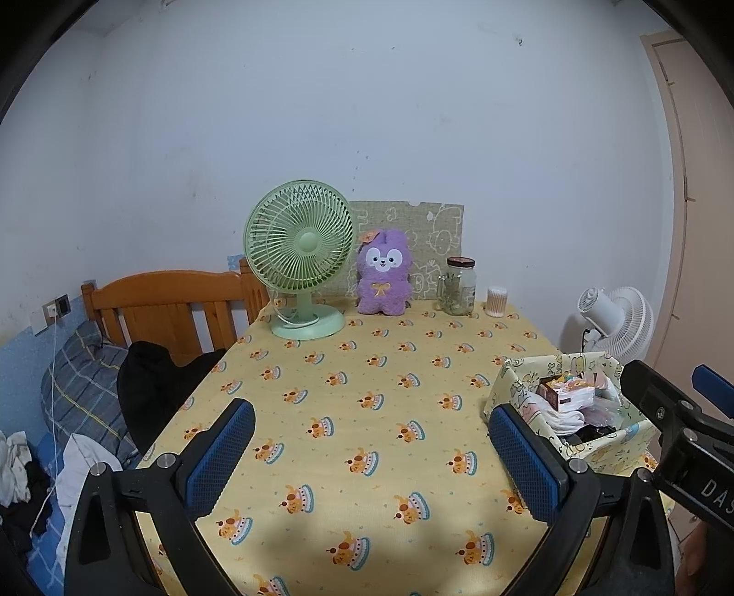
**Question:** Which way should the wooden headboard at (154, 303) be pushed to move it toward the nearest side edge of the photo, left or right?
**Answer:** left

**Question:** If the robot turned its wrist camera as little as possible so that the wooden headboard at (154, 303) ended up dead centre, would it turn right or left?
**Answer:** left

